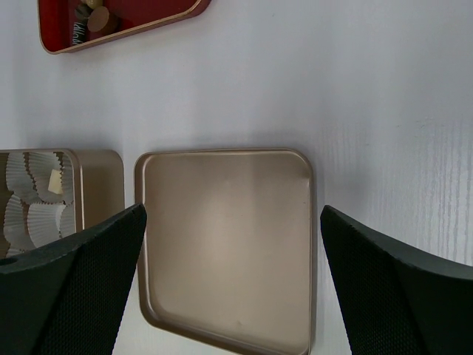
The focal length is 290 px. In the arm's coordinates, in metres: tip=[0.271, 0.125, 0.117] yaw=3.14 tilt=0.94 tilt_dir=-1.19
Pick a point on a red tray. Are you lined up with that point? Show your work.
Red tray: pixel (140, 15)
Spot straight below the gripper: (291, 195)
Gap right in the picture ~ -0.160 m
Gap up in the picture ~ 0.182 m
Picture right, in the arm's axes = (cos(yaw), sin(yaw)) = (cos(3.14), sin(3.14)) = (-1.000, 0.002)
Picture up, in the arm's axes = (-sin(yaw), cos(yaw)) = (-0.002, -1.000)
Move = gap right * picture right + gap up * picture up = -0.160 * (-1.000, 0.002) + 0.182 * (-0.002, -1.000) = (0.160, -0.182) m
New position = tip + move = (0.271, 0.125) + (0.160, -0.182) = (0.431, -0.057) m
Distance to move = sqrt(0.160**2 + (-0.182)**2) = 0.242 m
Lined up (within 0.02 m)? 0.242 >= 0.02, so no
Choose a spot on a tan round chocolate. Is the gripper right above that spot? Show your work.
Tan round chocolate: pixel (102, 21)
Spot straight below the gripper: (291, 195)
Gap right in the picture ~ -0.196 m
Gap up in the picture ~ 0.176 m
Picture right, in the arm's axes = (cos(yaw), sin(yaw)) = (cos(3.14), sin(3.14)) = (-1.000, 0.002)
Picture up, in the arm's axes = (-sin(yaw), cos(yaw)) = (-0.002, -1.000)
Move = gap right * picture right + gap up * picture up = -0.196 * (-1.000, 0.002) + 0.176 * (-0.002, -1.000) = (0.196, -0.176) m
New position = tip + move = (0.271, 0.125) + (0.196, -0.176) = (0.467, -0.051) m
Distance to move = sqrt(0.196**2 + (-0.176)**2) = 0.263 m
Lined up (within 0.02 m)? 0.263 >= 0.02, so no
